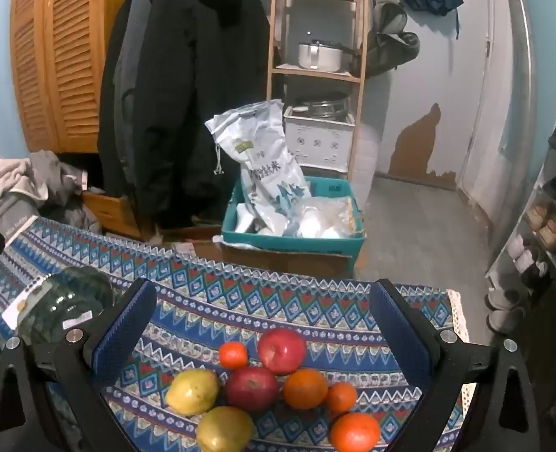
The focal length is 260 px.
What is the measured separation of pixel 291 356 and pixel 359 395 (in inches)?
5.32

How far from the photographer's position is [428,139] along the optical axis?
1414 millimetres

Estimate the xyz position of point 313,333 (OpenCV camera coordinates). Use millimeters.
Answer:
(61, 181, 405)

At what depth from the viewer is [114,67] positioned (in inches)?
20.69

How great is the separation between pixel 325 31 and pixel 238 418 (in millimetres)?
1151

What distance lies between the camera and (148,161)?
614 millimetres

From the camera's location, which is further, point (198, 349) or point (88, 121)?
point (88, 121)

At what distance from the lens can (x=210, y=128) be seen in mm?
564

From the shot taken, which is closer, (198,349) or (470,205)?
(198,349)

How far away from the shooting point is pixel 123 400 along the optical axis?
254mm

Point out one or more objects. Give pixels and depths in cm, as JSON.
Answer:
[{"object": "tablecloth", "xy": [316, 303], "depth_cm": 43.8}]

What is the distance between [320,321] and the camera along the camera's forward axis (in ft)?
1.379

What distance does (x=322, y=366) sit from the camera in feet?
1.182

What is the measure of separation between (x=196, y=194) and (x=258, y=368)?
0.584 m

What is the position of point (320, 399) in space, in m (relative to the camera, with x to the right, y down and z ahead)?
(0.058, 0.228, 0.278)

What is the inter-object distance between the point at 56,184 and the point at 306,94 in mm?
1077

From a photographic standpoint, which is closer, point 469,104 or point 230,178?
point 230,178

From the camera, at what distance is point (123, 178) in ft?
2.319
